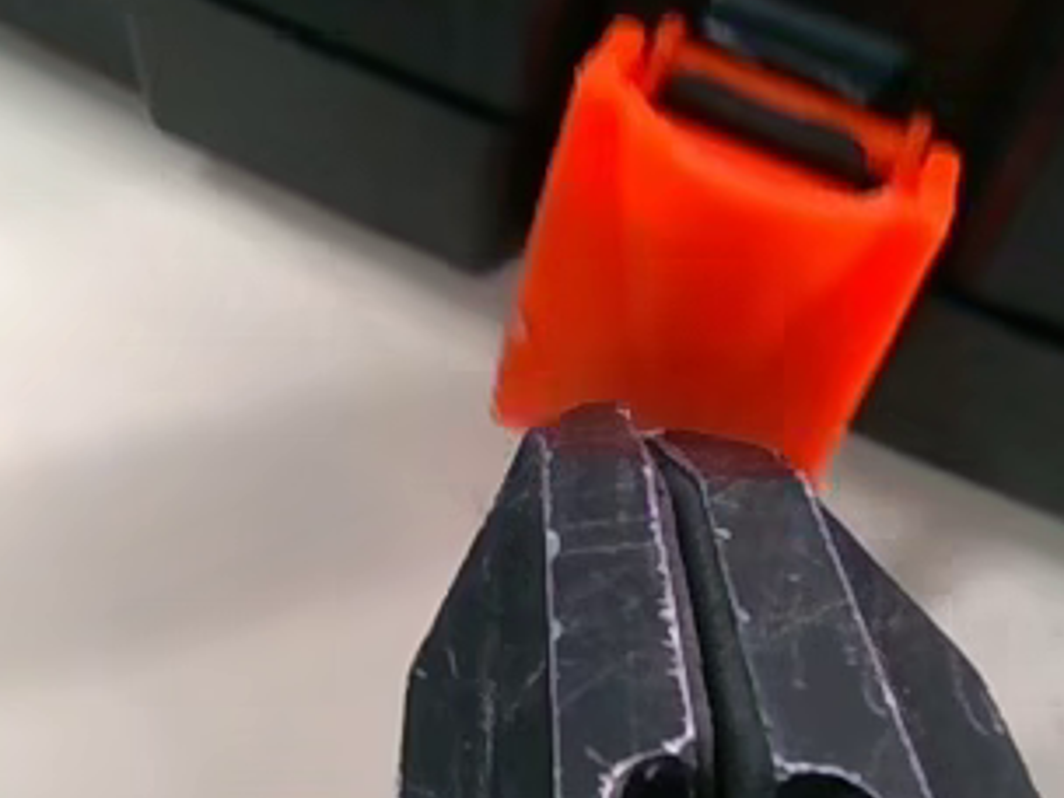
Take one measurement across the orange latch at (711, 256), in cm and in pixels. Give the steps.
True span ≈ 2.9 cm
Edge pixels: (538, 205), (903, 314)
Apparent span = √((903 - 538)² + (314 - 205)²) = 381 px
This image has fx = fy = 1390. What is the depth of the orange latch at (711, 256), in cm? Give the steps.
Depth = focal length · true span / apparent span = 1390 · 2.9 / 381 = 10.6 cm
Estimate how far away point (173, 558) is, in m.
0.126
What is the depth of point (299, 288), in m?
0.144
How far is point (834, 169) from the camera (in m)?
0.102
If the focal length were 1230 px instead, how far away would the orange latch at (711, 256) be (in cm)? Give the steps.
Depth = focal length · true span / apparent span = 1230 · 2.9 / 381 = 9.4 cm
